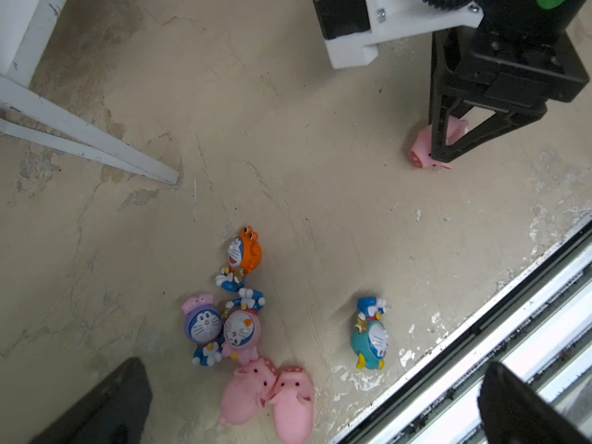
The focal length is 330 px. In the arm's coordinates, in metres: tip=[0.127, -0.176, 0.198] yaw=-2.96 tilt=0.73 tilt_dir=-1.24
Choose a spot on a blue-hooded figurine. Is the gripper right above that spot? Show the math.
Blue-hooded figurine: at (370, 334)
Where the gripper would land: (343, 317)
Error right in the image ≈ 0.021 m
Error up in the image ≈ -0.009 m
Image right, in the arm's axes = (cos(yaw), sin(yaw)) = (cos(-2.96), sin(-2.96)) = (-0.984, -0.181)
Image up, in the arm's axes = (-sin(yaw), cos(yaw)) = (0.181, -0.984)
Move = error right × image right + error up × image up = 0.021 × (-0.984, -0.181) + (-0.009) × (0.181, -0.984) = (-0.022, 0.005) m
Target = tip + move = (0.127, -0.176) + (-0.022, 0.005) = (0.105, -0.171) m
Length of the move = √((-0.022)² + 0.005²) = 0.023 m
Lined up (within 0.02 m)? 0.023 ≥ 0.02, so no
